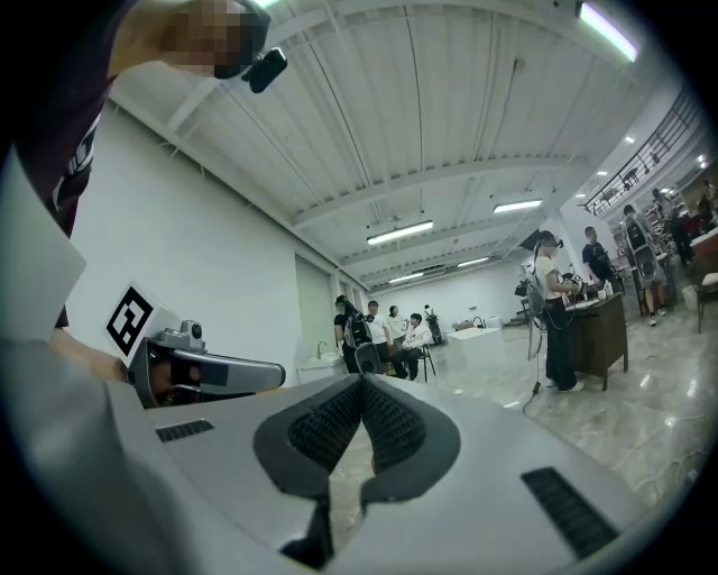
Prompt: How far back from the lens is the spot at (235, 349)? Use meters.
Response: Roughly 1.27 m

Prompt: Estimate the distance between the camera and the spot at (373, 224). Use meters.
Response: Roughly 3.18 m

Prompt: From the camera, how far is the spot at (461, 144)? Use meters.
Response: Roughly 1.62 m

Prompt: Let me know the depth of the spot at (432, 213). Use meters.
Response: Roughly 3.12 m

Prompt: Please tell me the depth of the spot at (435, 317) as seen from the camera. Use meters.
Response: Roughly 5.19 m

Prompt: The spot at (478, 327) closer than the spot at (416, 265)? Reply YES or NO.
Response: YES

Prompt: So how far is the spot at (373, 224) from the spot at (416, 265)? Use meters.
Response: Roughly 2.46 m

